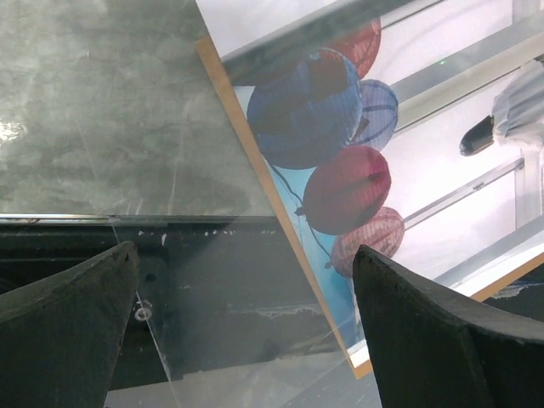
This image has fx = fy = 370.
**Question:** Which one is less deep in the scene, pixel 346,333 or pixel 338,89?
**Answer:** pixel 338,89

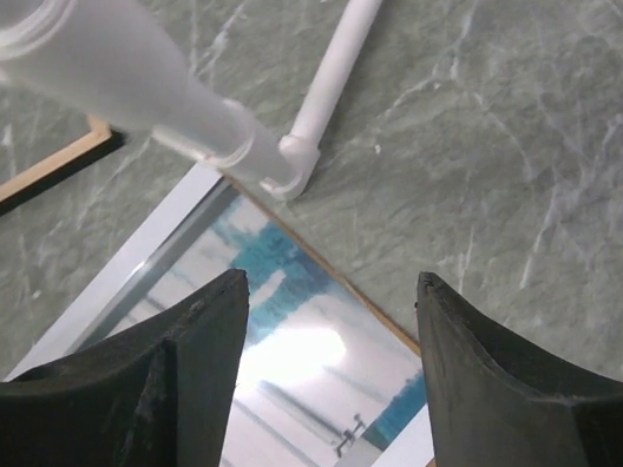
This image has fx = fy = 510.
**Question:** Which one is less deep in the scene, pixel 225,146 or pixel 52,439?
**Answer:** pixel 52,439

